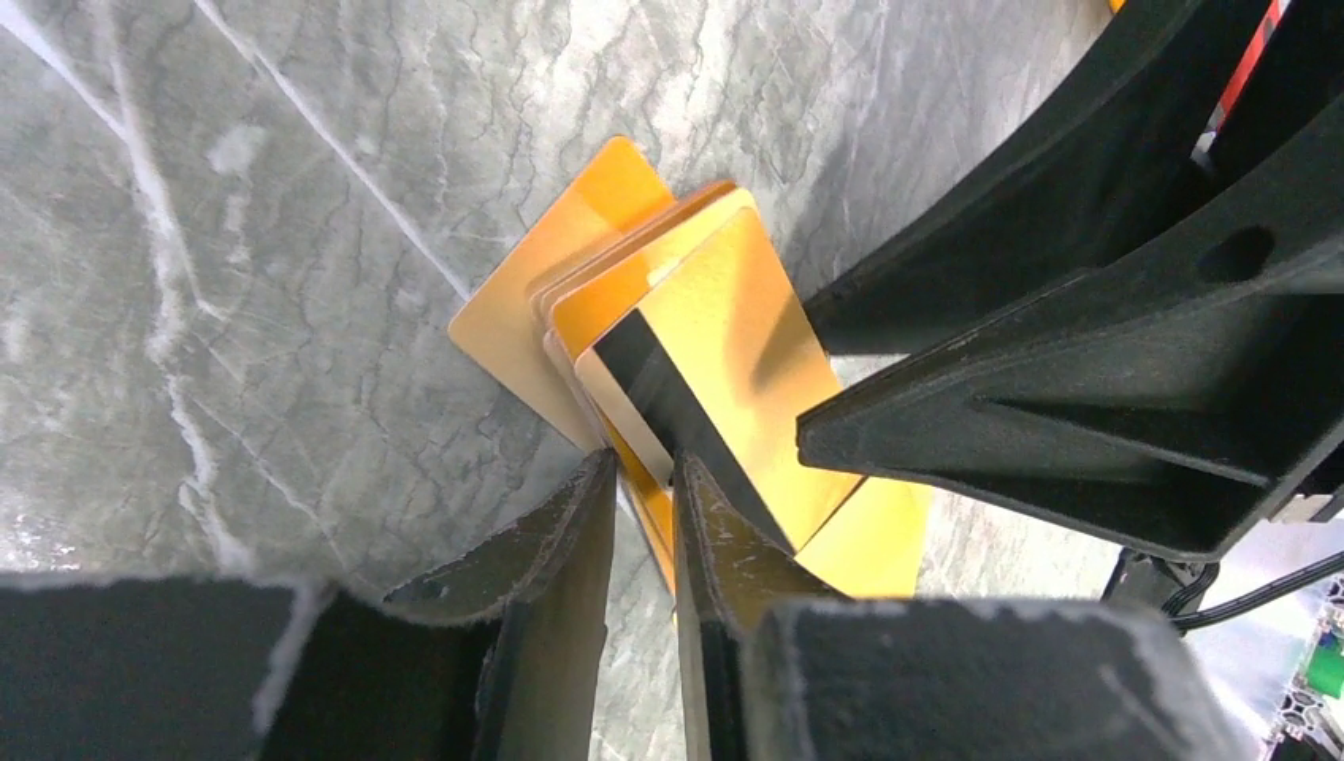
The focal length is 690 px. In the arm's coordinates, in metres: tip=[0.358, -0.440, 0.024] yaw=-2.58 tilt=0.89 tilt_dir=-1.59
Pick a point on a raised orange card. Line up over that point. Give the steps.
Raised orange card: at (714, 341)
Where the gripper would land: (642, 464)
Offset right in the image ≈ 0.016 m
Offset up in the image ≈ 0.027 m
Image right, in the arm's axes = (cos(yaw), sin(yaw)) = (cos(-2.58), sin(-2.58)) = (-0.846, -0.533)
Image up, in the arm's axes = (-sin(yaw), cos(yaw)) = (0.533, -0.846)
Move = offset right * image right + offset up * image up = 0.016 * (-0.846, -0.533) + 0.027 * (0.533, -0.846) = (0.001, -0.031) m
Target = tip + move = (0.358, -0.440) + (0.001, -0.031) = (0.359, -0.471) m
Distance to move = sqrt(0.001^2 + (-0.031)^2) = 0.031 m
Lined up before moving (within 0.02 m)? 0.031 >= 0.02, so no
